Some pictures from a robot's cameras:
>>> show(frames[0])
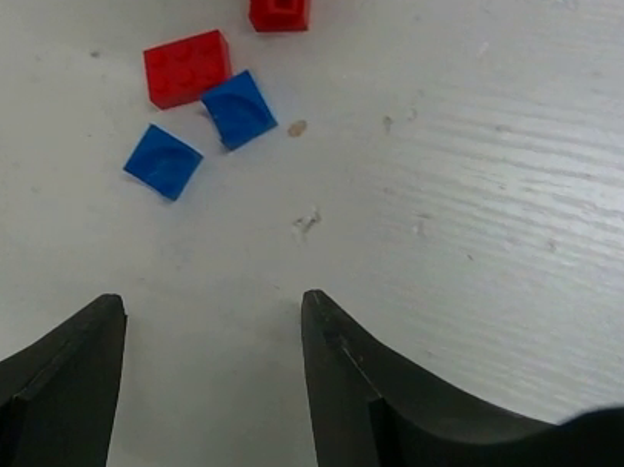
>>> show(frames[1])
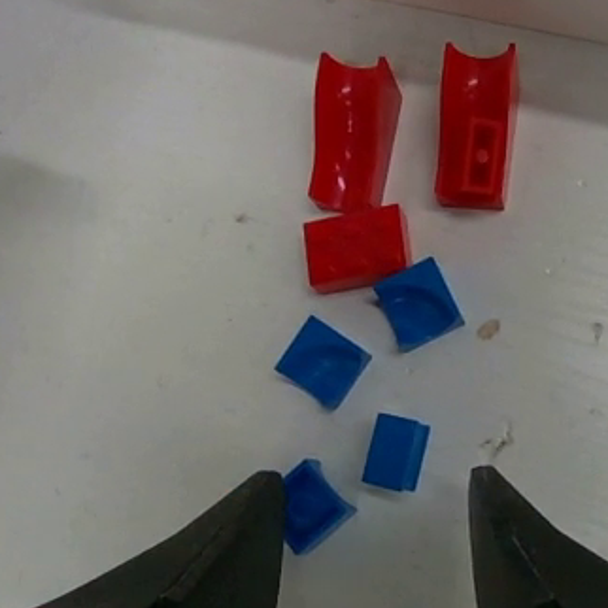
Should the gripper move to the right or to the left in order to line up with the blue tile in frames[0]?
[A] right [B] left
[B]
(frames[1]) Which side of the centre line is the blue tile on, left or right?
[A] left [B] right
[B]
